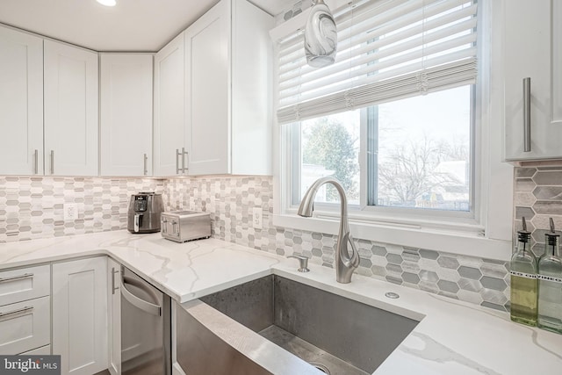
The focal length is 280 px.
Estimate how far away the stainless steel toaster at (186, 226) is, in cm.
187.9
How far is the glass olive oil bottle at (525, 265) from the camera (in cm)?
78.6
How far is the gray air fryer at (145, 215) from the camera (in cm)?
217.8
